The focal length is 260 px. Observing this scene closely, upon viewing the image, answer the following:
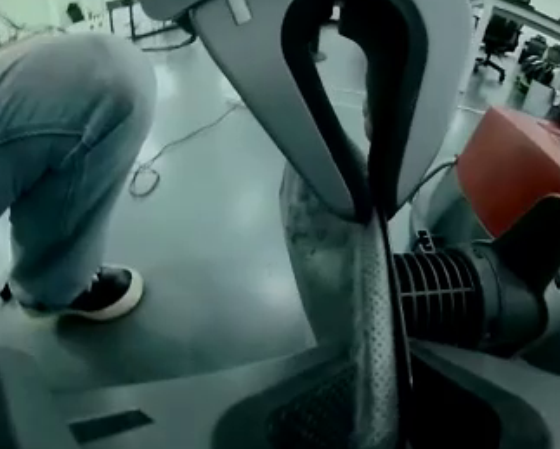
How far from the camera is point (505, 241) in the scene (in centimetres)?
10.0

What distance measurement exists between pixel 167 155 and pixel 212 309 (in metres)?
0.608

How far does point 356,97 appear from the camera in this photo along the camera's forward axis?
120.9cm

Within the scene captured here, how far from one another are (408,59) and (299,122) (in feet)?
0.150

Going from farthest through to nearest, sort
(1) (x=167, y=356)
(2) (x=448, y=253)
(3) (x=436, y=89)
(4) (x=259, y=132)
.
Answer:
(4) (x=259, y=132)
(1) (x=167, y=356)
(2) (x=448, y=253)
(3) (x=436, y=89)

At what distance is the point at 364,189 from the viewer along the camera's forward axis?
4.03 inches

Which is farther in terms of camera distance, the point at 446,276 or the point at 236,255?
the point at 236,255

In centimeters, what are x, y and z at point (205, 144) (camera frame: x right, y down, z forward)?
(-26.9, -27.0, 95.0)

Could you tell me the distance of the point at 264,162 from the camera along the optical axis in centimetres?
84.9

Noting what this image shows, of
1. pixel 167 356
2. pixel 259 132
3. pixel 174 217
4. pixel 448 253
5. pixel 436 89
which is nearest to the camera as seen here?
pixel 436 89

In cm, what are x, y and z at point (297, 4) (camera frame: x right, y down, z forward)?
(0.0, -7.3, 7.5)

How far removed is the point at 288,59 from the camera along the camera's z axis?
0.084 m

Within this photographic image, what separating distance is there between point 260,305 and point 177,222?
0.323 m

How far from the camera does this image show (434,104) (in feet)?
0.264

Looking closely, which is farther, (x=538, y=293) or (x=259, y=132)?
(x=259, y=132)

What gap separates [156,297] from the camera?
566 millimetres

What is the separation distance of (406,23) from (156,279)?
63.6cm

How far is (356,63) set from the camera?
1693mm

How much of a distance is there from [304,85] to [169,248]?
2.069ft

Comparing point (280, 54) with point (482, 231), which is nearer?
point (280, 54)

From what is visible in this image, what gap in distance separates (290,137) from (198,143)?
3.127 ft

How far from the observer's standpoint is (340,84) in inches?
53.14

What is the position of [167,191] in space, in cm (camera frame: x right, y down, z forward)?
(-32.6, -9.0, 79.3)
